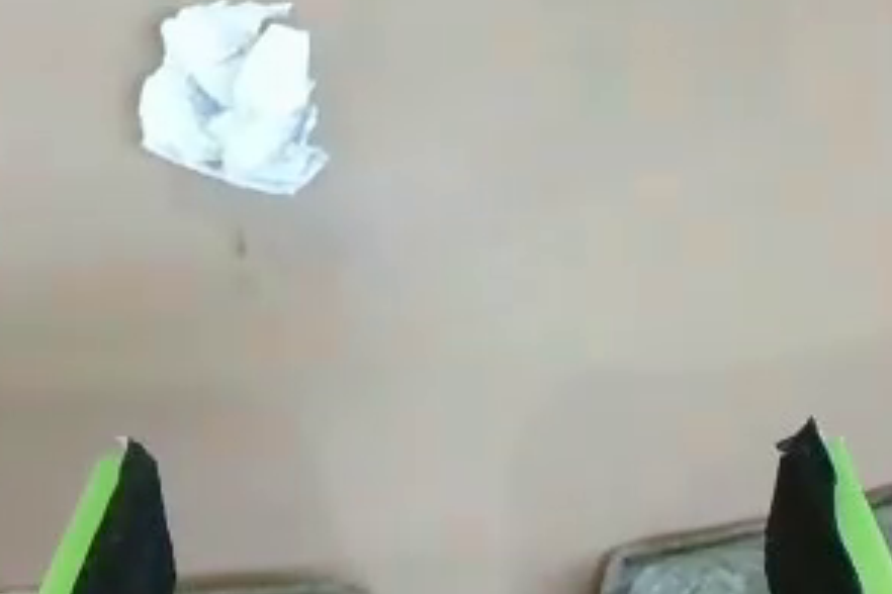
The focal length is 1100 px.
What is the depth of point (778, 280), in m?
0.397
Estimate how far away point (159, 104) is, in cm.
32.0
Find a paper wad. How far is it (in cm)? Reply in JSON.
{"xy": [232, 98], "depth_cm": 31.6}
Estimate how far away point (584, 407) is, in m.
0.375
